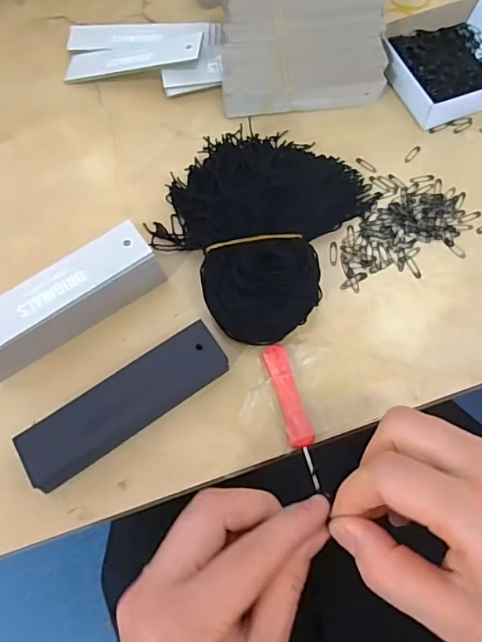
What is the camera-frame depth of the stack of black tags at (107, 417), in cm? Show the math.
Edges: (24, 469), (218, 344)
Real span across the line of sight: about 14.0 cm
Span in pixels = sqrt((218 - 24)^2 + (469 - 344)^2) = 231 px
Focal length: about 490 px
Depth = focal length * real span / span in pixels = 490 * 14.0 / 231 = 29.7 cm
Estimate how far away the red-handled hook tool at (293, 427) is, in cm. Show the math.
Edges: (272, 345), (318, 492)
Real span across the line of sight: about 9.5 cm
Span in pixels = sqrt((318 - 272)^2 + (492 - 345)^2) = 154 px
Depth = focal length * real span / span in pixels = 490 * 9.5 / 154 = 30.2 cm
